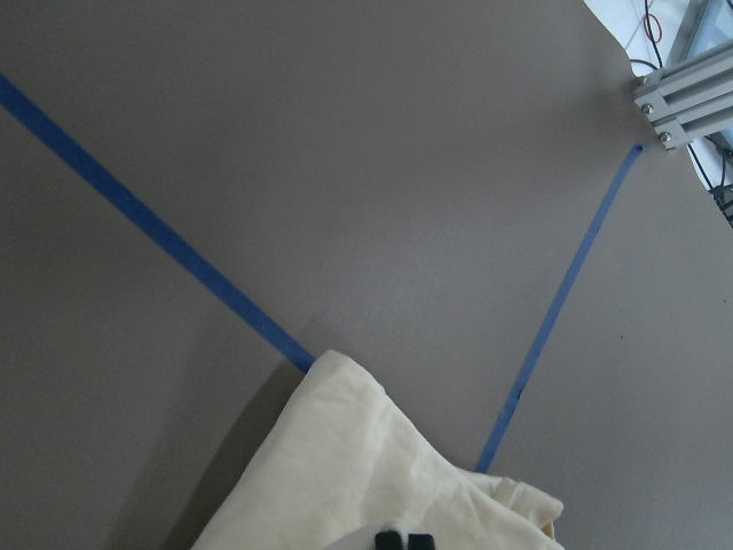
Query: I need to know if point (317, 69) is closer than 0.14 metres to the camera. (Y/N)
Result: N
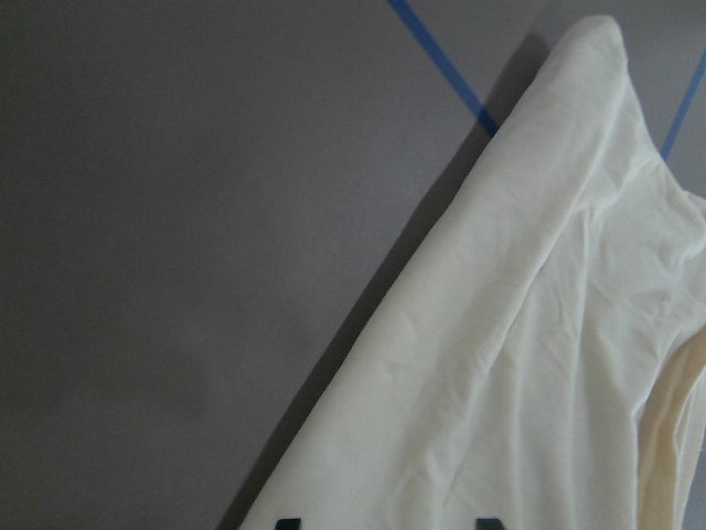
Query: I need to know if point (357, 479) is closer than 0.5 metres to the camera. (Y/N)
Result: Y
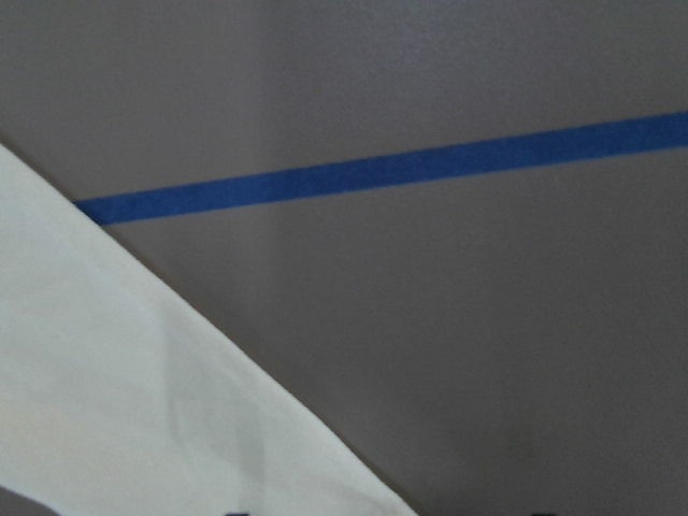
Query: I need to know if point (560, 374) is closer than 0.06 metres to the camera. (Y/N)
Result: N
